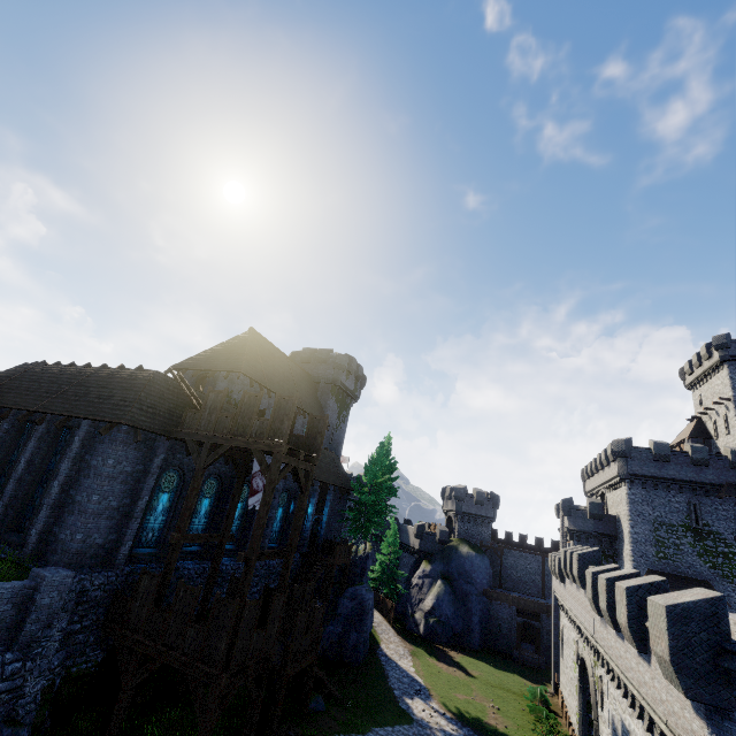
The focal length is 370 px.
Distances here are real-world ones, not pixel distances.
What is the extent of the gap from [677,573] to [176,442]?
142 feet

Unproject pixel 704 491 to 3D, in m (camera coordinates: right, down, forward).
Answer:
(32.02, 11.77, 35.03)

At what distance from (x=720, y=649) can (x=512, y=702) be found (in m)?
30.1

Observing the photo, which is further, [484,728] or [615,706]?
[484,728]

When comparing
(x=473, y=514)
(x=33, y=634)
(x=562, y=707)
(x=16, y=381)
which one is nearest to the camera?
(x=33, y=634)

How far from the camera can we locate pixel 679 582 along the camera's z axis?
108ft

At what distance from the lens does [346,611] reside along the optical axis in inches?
1202

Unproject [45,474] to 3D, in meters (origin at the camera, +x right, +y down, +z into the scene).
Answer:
(-14.86, 4.90, 16.95)

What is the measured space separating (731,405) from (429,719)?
149ft

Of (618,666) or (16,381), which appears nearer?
(618,666)

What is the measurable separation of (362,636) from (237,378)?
24.5 meters

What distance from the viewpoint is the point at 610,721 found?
17203 mm

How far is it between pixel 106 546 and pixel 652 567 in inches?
1701

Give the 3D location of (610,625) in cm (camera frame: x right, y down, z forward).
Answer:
(973, 1033, 1480)

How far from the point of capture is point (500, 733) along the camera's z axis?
25.0m

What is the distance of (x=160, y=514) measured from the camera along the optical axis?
723 inches

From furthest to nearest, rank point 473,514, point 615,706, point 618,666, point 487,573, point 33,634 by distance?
point 473,514
point 487,573
point 615,706
point 618,666
point 33,634

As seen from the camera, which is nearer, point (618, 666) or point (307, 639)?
point (618, 666)

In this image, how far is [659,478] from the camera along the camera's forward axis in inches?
1428

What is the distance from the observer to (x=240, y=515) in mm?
23875

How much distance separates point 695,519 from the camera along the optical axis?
34.4m

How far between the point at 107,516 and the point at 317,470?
18.6 meters

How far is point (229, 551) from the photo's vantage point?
22688 millimetres
